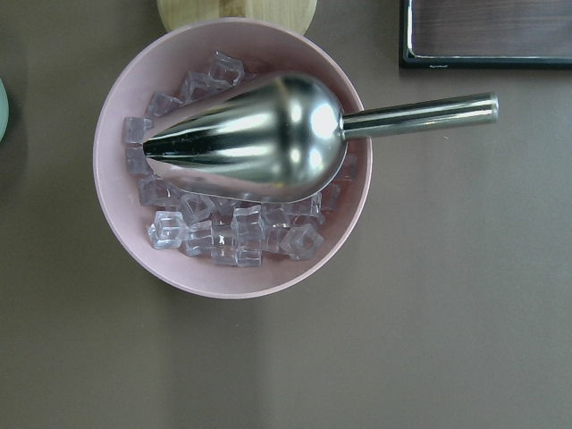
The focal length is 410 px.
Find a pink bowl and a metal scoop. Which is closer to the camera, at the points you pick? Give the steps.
Pink bowl: pixel (266, 46), depth ≈ 31.4 cm
Metal scoop: pixel (269, 143), depth ≈ 28.0 cm
Comparison: 28.0 < 31.4
Answer: metal scoop
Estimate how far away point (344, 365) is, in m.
0.386
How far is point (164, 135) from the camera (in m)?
0.305
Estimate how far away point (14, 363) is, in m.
0.401
